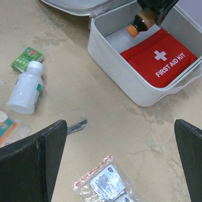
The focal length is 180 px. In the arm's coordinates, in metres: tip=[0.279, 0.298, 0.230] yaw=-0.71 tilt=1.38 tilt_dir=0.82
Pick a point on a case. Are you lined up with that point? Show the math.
Case: pixel (117, 76)
Spot straight below the gripper: (92, 165)
Gap right in the picture ~ 0.037 m
Gap up in the picture ~ 0.183 m
Picture right, in the arm's axes = (cos(yaw), sin(yaw)) = (cos(-0.71), sin(-0.71)) = (0.758, -0.652)
Picture up, in the arm's axes = (-sin(yaw), cos(yaw)) = (0.652, 0.758)
Move = gap right * picture right + gap up * picture up = 0.037 * (0.758, -0.652) + 0.183 * (0.652, 0.758) = (0.147, 0.115) m
New position = tip + move = (0.279, 0.298) + (0.147, 0.115) = (0.426, 0.413) m
Distance to move = sqrt(0.147**2 + 0.115**2) = 0.187 m
Lined up (within 0.02 m)? 0.187 >= 0.02, so no
